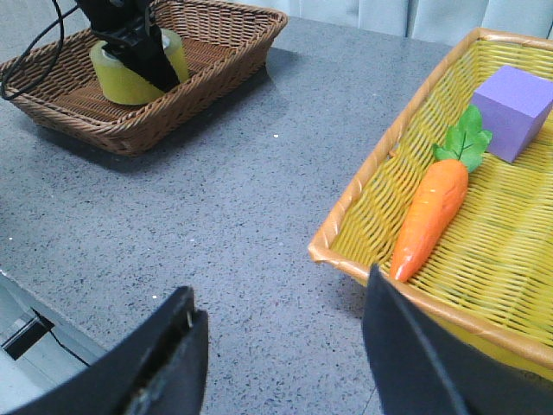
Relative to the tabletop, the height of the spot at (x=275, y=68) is 0.000 m.
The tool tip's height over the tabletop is 0.182 m.
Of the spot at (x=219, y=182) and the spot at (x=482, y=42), the spot at (x=482, y=42) is higher.
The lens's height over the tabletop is 0.284 m.
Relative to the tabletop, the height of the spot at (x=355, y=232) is 0.050 m.
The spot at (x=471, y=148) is 0.045 m above the tabletop.
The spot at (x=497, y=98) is 0.074 m above the tabletop.
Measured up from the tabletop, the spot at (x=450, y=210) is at 0.032 m.
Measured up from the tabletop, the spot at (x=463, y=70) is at 0.060 m.
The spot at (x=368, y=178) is 0.063 m above the tabletop.
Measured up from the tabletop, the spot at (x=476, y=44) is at 0.075 m.
